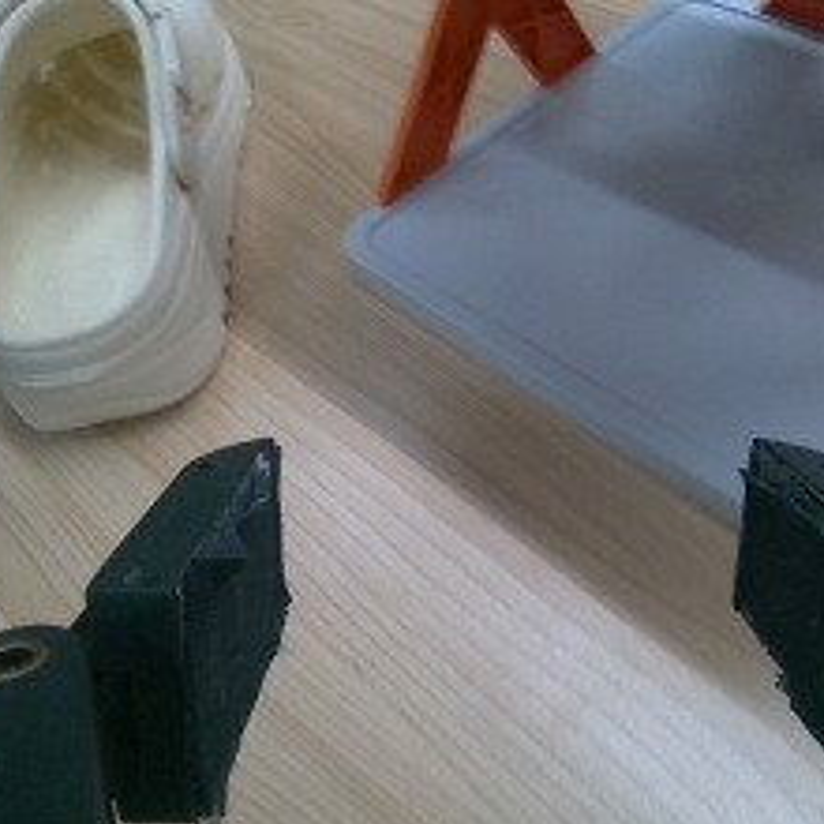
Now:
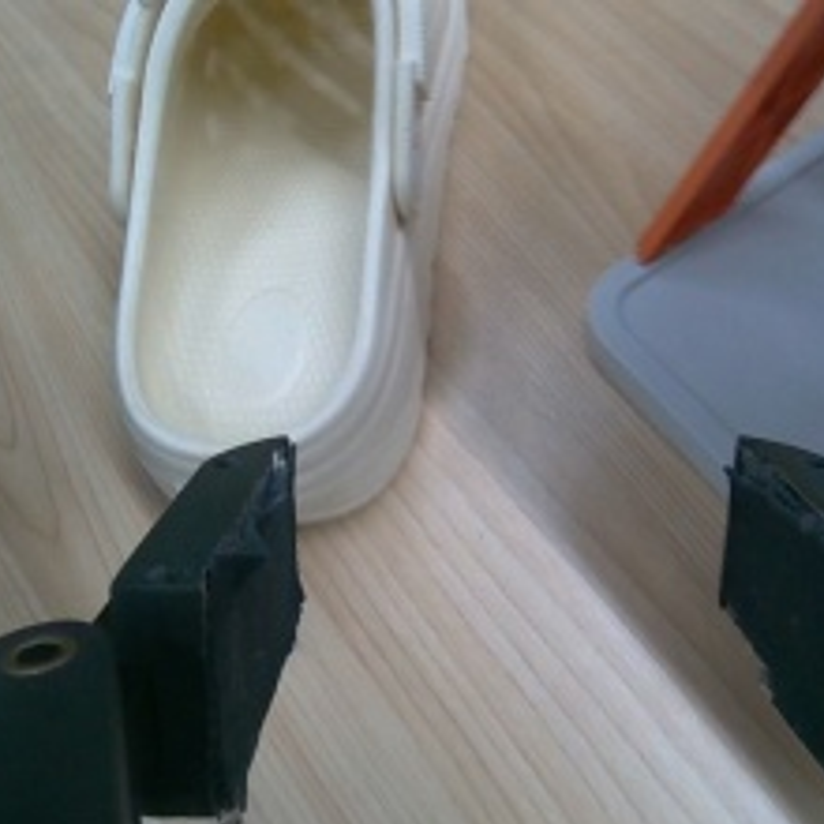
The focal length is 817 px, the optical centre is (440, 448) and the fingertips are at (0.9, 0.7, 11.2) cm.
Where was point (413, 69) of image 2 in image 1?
[173, 75]
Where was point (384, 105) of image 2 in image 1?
[155, 103]
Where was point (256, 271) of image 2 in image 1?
[82, 250]
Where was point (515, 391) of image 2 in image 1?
[301, 313]
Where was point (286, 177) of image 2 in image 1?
[103, 190]
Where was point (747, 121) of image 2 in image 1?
[424, 88]
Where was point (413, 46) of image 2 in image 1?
[171, 58]
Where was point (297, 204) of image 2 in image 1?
[113, 203]
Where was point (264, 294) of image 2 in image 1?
[89, 263]
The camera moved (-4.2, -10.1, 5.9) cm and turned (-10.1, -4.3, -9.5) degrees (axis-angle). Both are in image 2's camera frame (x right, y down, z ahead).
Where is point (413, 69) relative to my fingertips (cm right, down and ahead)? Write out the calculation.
Same point in image 1: (173, 75)
Lens distortion: small
Corrected for the turn = (173, 75) rotated by (10.1, 4.3, 9.5) degrees = (297, -145)
Shift in y = -145 − 69 = -214 px
Pixels from centre = -145 − 448 = -593 px
Depth = (focal length × move down − pixels from centre × move ahead) / shift = (817 × (-10.1) − (-593) × 5.9) / (-214) = (-8251.7 − (-3498.7)) / (-214) = -4753 / (-214) = 22.2 cm
Right of the camera = (x − centre x) × depth / focal length = (413 − 440) × 22.2 / 817 = -0.7 cm
Down from the camera = (y − centre y) × depth / focal length = (69 − 448) × 22.2 / 817 = -10.3 cm
Offset = (right, down, depth) − fingertips = (-0.7, -10.3, 22.2) − (0.9, 0.7, 11.2) = (-1.6, -11.0, 11.0) cm
Is that point where the fingertips would close? no
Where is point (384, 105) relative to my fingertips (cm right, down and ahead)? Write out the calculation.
Same point in image 1: (155, 103)
Lens distortion: small
Corrected for the turn = (155, 103) rotated by (10.1, 4.3, 9.5) degrees = (274, -114)
Shift in y = -114 − 105 = -219 px
Pixels from centre = -114 − 448 = -562 px
Depth = (focal length × move down − pixels from centre × move ahead) / shift = (817 × (-10.1) − (-562) × 5.9) / (-219) = (-8251.7 − (-3315.8)) / (-219) = -4935.9 / (-219) = 22.5 cm
Right of the camera = (x − centre x) × depth / focal length = (384 − 440) × 22.5 / 817 = -1.5 cm
Down from the camera = (y − centre y) × depth / focal length = (105 − 448) × 22.5 / 817 = -9.4 cm
Offset = (right, down, depth) − fingertips = (-1.5, -9.4, 22.5) − (0.9, 0.7, 11.2) = (-2.4, -10.1, 11.3) cm
Is that point where the fingertips would close? no
